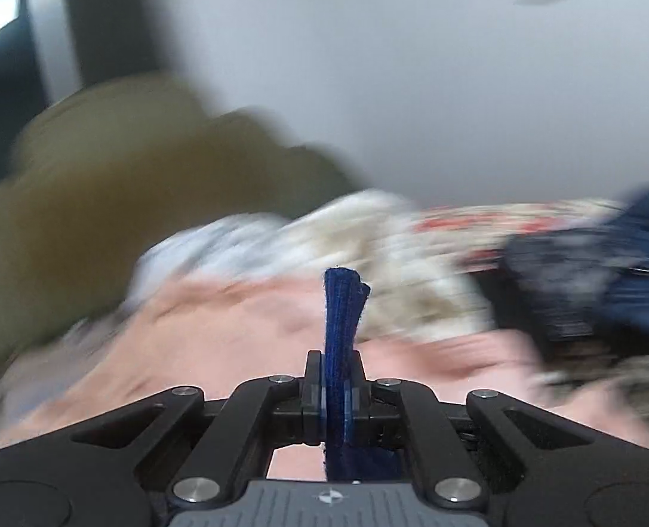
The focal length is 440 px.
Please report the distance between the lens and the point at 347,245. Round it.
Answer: I'd say 69 cm.
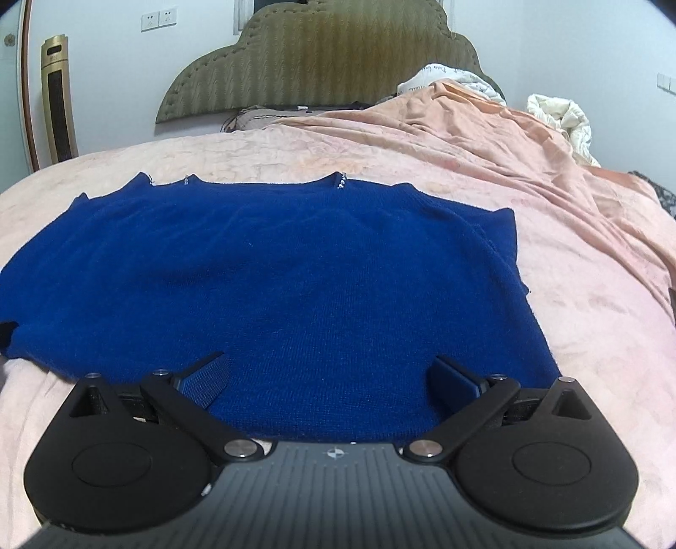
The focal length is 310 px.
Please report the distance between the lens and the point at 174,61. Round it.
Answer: I'd say 102 cm.
